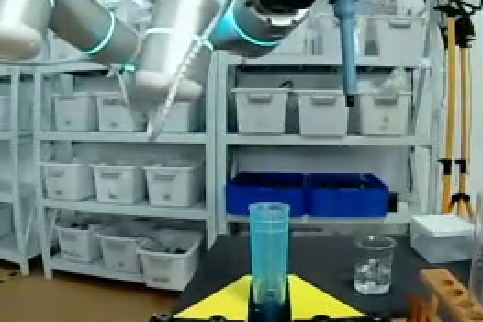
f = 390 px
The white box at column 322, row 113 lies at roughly 192.9 cm from the camera.
